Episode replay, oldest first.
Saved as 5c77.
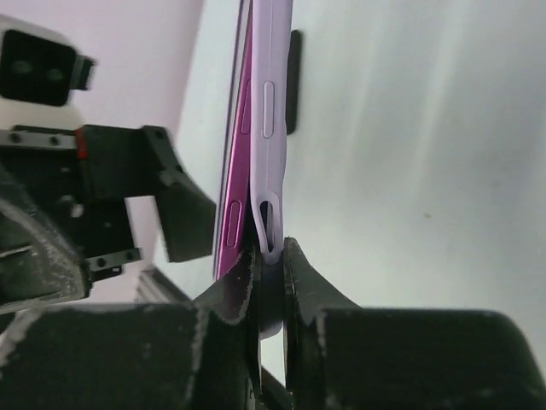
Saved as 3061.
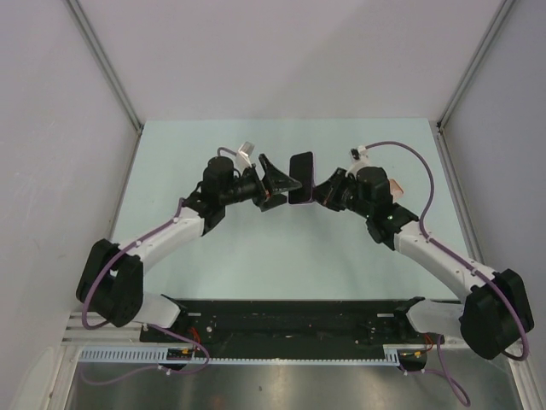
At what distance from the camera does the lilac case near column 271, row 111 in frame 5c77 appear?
Around 0.109 metres.

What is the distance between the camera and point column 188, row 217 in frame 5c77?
Around 0.219 metres.

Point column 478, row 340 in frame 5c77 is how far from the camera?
Around 0.032 metres.

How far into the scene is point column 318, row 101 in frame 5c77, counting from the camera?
Around 0.419 metres.

